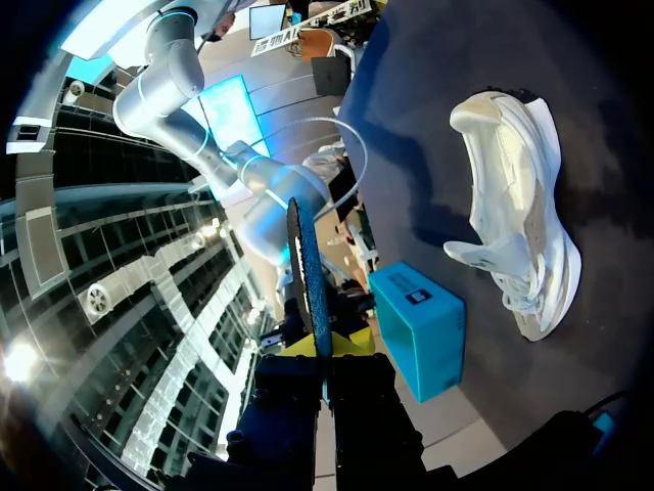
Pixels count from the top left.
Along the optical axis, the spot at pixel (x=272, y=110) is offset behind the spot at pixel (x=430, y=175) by 129.0 cm.
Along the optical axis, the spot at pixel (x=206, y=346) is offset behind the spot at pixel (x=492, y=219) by 360.5 cm.
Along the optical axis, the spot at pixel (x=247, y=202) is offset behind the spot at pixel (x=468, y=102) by 207.2 cm.
